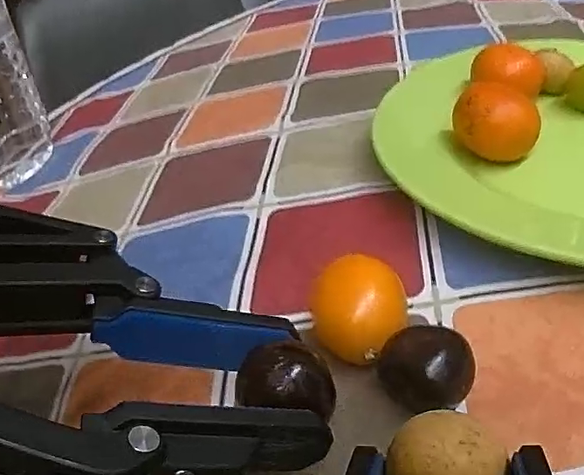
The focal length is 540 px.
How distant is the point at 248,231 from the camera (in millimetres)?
246

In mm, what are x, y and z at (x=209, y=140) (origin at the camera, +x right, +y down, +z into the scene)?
(-54, -61, 332)

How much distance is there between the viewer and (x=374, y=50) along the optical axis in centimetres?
39.5

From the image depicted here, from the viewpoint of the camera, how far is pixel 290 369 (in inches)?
5.25

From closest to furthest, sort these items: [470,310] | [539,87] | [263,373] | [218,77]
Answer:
[263,373] → [470,310] → [539,87] → [218,77]

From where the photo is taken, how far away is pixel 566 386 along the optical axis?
14.5cm

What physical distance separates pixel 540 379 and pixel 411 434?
0.207ft

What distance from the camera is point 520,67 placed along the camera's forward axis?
253 mm

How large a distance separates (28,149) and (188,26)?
57.2 cm

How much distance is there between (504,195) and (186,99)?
0.271m

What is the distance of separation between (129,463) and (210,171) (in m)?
0.218

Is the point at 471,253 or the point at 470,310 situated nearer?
the point at 470,310

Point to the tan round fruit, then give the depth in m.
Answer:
(447,467), 0.103 m

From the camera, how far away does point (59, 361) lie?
8.49 inches

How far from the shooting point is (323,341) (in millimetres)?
170

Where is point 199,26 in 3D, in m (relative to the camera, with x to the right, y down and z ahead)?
(-0.177, -0.361, 0.878)

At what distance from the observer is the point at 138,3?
2.729 ft

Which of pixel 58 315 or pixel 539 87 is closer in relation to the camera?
pixel 58 315
